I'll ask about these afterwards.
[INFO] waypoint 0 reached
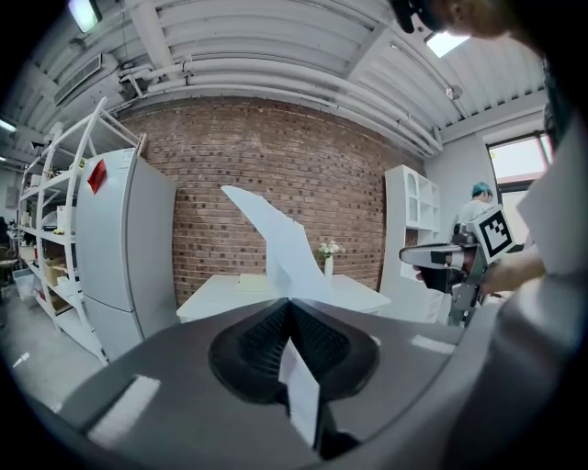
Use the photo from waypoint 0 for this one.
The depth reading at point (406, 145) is 1.7 m.
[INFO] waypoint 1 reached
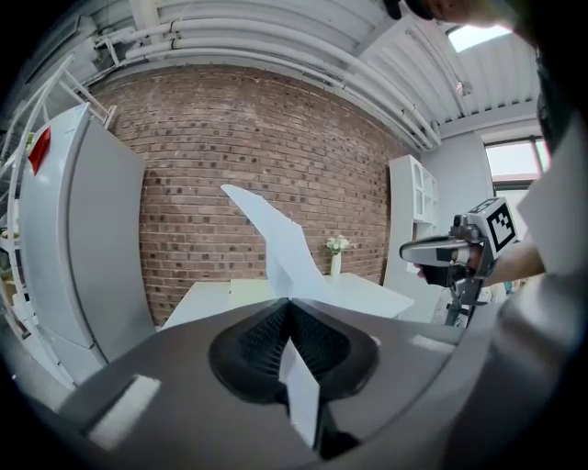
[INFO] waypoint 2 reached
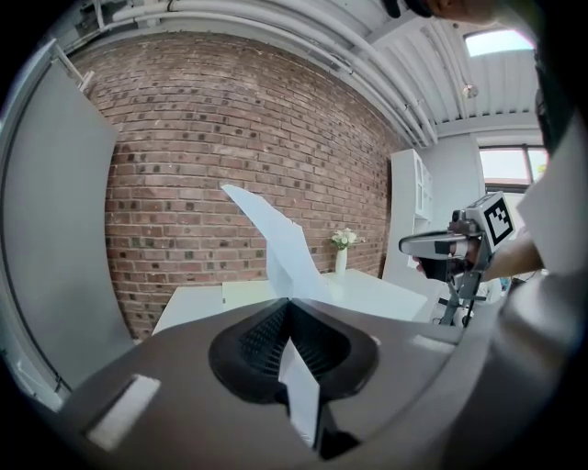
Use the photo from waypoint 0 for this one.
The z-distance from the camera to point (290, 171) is 1.2 m.
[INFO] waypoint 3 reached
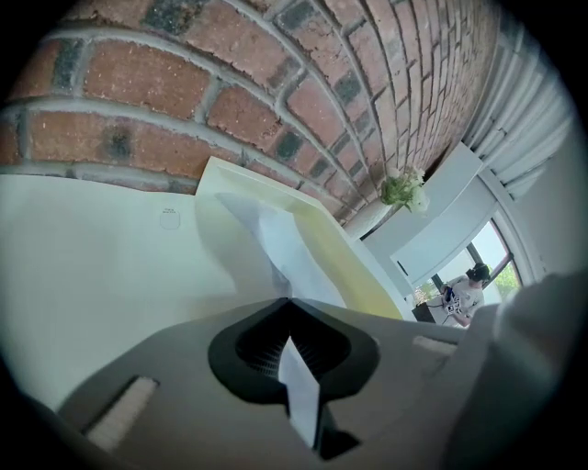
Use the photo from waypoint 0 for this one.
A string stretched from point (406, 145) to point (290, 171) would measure 2.2 m.
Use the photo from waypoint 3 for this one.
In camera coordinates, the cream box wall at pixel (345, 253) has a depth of 0.2 m.
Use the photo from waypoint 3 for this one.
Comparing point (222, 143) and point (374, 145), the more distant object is point (374, 145).
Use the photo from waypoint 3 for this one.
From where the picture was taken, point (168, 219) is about 0.1 m away.
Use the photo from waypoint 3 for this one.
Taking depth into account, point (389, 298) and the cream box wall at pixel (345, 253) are 0.1 m apart.
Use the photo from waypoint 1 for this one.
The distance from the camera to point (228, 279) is 0.9 m.
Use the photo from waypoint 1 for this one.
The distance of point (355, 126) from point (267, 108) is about 0.9 m.
